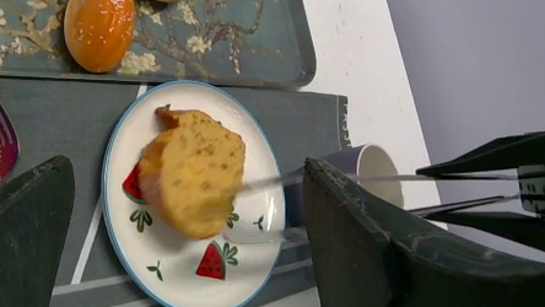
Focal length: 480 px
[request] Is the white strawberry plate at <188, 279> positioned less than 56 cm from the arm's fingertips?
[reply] Yes.
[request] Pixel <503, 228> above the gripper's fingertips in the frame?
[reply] No.
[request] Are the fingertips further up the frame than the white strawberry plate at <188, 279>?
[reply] Yes.
